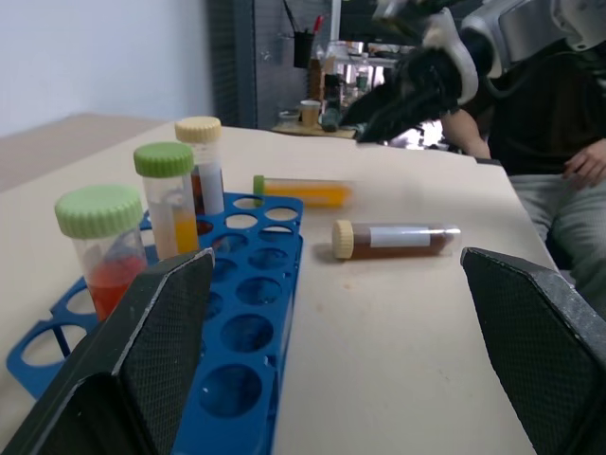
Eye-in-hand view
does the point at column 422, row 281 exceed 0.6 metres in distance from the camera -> no
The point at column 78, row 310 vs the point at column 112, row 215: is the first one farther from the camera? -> yes
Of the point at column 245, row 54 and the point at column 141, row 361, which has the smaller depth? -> the point at column 141, row 361
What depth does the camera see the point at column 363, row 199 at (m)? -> 0.45 metres
